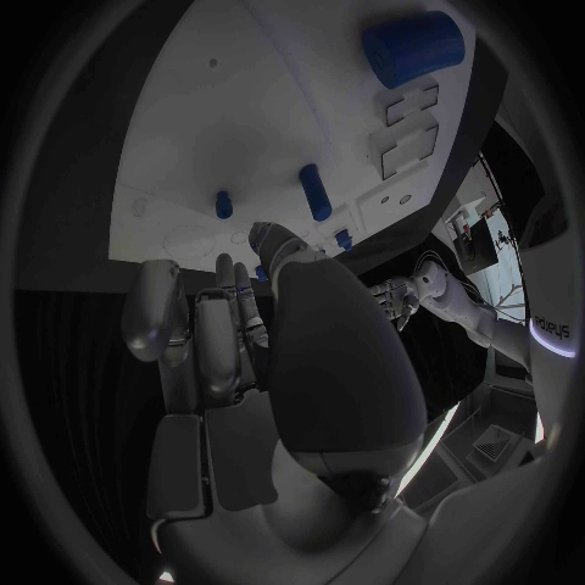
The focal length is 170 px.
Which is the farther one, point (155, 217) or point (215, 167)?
point (155, 217)

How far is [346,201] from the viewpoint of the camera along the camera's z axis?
0.20 metres

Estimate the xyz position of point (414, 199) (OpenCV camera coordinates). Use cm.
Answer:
(22.4, -13.1, 22.2)

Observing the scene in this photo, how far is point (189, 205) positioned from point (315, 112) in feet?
0.36

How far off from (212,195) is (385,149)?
0.15 m

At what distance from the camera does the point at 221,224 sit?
162 mm

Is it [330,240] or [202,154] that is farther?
[330,240]

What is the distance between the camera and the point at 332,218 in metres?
0.22

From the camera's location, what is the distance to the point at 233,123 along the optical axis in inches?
2.84

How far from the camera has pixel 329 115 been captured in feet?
0.30

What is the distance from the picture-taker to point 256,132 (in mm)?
82

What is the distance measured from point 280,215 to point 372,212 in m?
0.16

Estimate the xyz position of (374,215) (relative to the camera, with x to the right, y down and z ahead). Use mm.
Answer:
(143, -102, 239)

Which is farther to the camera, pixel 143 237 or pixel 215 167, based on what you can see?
pixel 143 237

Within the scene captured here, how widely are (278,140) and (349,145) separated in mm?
73

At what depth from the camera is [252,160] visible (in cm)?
9.9

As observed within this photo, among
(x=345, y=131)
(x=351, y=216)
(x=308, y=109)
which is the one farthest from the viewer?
(x=351, y=216)

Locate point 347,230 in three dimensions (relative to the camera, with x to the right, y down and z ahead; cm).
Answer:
(10.3, -8.4, 26.5)

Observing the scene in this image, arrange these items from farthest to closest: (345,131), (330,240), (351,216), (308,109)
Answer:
1. (330,240)
2. (351,216)
3. (345,131)
4. (308,109)

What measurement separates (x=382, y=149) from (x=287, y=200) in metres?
0.10

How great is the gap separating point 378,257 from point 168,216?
0.62 m

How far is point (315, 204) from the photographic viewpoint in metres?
0.12

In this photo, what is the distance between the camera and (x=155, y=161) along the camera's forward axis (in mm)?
67
